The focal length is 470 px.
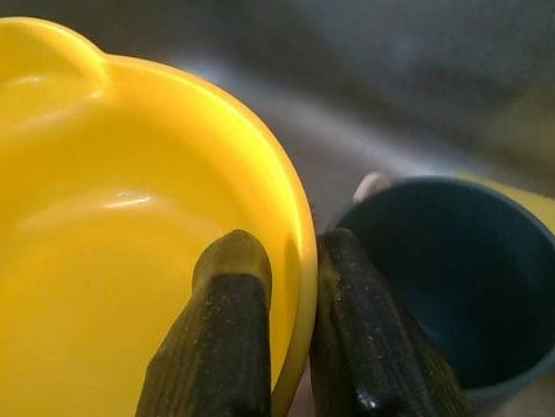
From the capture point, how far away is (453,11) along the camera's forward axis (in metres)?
0.209

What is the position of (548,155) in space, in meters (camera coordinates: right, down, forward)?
(0.126, -0.024, 0.228)

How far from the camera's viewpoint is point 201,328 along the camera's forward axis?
65 millimetres

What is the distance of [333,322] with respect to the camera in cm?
7.0

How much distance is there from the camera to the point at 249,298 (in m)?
0.070

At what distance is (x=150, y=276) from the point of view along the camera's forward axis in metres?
0.137

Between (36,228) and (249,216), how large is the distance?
0.074 m

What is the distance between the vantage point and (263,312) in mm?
69

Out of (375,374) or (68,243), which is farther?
(68,243)

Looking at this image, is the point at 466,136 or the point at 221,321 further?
the point at 466,136

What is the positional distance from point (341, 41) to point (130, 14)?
0.455 ft

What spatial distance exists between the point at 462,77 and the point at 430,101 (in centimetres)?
2.2

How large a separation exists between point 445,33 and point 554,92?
0.052 meters

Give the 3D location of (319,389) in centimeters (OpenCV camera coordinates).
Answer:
(0.7, 2.8, 7.3)

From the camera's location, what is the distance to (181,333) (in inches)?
2.60

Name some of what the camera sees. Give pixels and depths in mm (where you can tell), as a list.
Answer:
- small ear (23, 49): 125 mm
- dark blue cup (466, 289)

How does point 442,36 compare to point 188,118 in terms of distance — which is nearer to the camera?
point 188,118

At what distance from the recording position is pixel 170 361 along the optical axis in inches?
2.46
